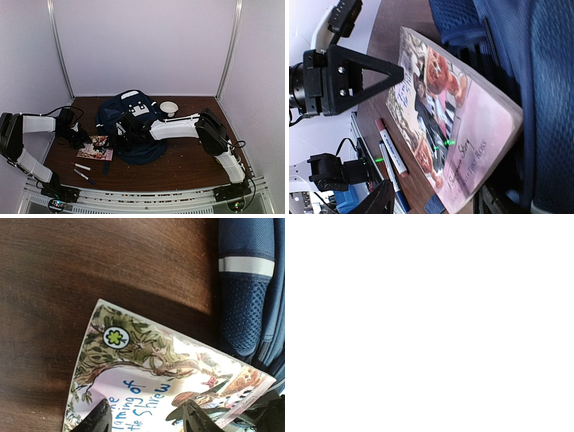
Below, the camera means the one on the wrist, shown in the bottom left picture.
The range from the camera to the picture book at (147, 369) is nine centimetres.
Aligning the claw with the picture book at (147, 369) in the tool frame takes zero centimetres left and three centimetres up.
